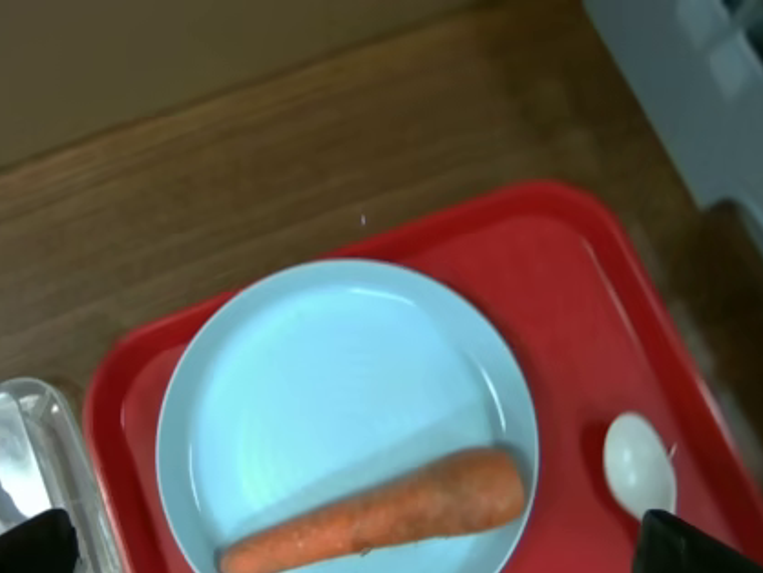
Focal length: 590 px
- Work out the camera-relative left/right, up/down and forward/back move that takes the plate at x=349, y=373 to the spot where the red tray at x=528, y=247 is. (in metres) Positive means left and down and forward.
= [-0.099, -0.069, +0.018]
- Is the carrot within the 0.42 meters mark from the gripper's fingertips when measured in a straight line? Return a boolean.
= True
